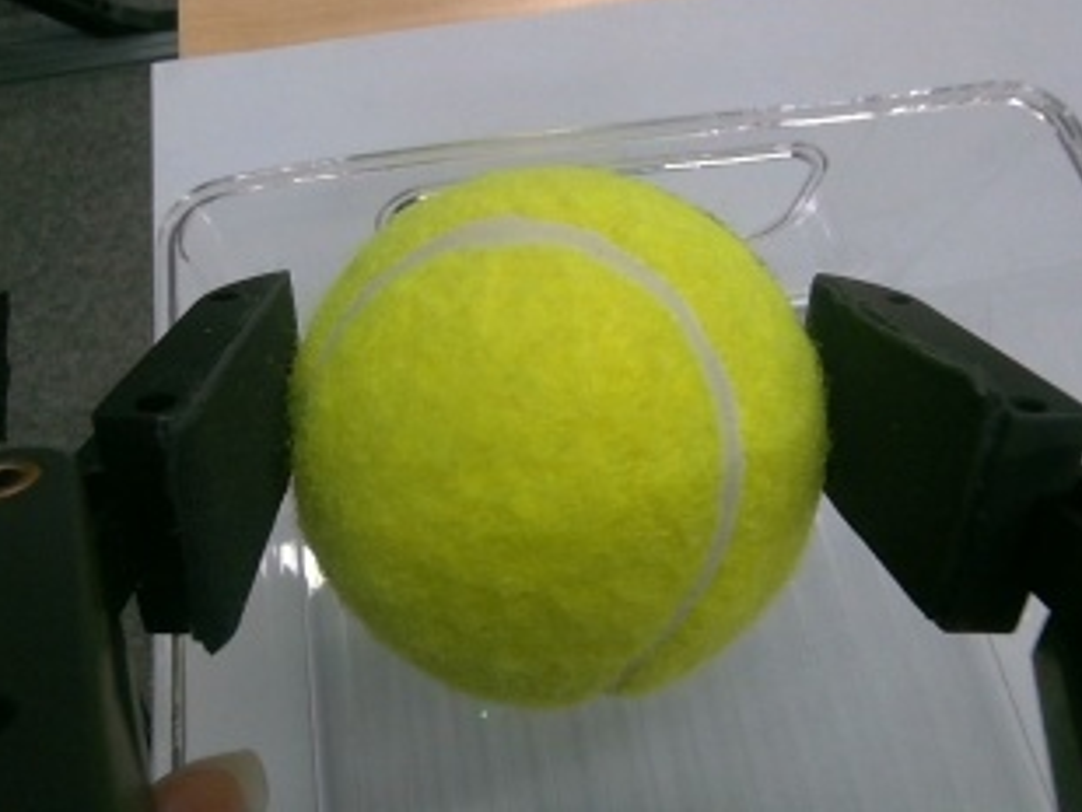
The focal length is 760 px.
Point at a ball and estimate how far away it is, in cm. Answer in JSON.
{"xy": [555, 439], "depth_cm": 8.0}
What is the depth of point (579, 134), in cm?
13.4
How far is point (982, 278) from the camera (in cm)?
20.3
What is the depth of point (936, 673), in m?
0.16
